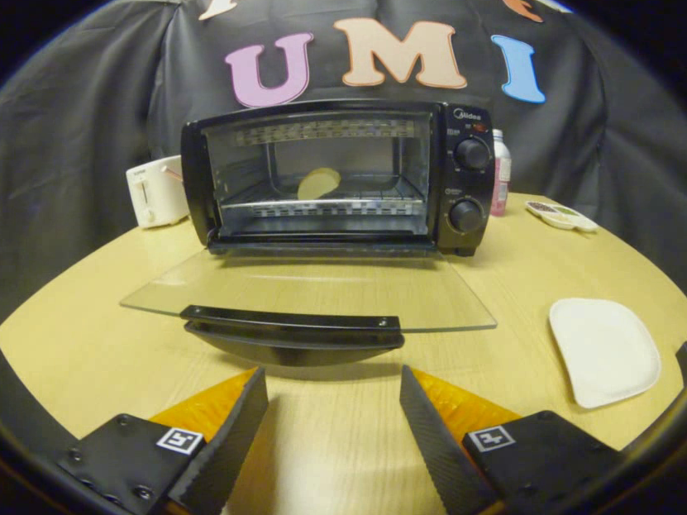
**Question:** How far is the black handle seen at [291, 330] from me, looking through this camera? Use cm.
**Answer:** It's about 15.5 cm away.

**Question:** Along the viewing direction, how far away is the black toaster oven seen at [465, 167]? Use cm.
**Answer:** It's roughly 24.5 cm from the lens.

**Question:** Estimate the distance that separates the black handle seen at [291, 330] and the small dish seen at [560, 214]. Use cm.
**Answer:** Around 61.4 cm, point to point.

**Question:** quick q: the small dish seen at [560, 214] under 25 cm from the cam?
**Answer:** no

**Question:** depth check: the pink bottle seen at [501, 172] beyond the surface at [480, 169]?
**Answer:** yes

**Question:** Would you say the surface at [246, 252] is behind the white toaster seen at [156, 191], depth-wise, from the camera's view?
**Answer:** no

